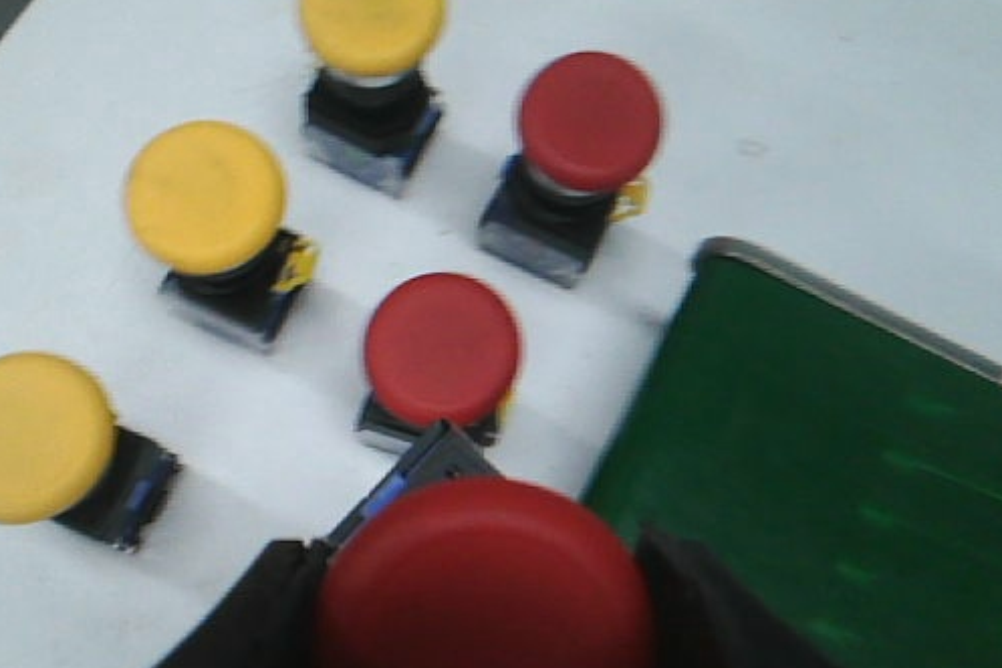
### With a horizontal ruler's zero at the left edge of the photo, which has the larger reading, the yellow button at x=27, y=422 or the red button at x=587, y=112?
the red button

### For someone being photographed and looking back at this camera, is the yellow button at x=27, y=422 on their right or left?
right

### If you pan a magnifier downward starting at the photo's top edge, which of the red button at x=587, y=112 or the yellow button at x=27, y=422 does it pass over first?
the red button

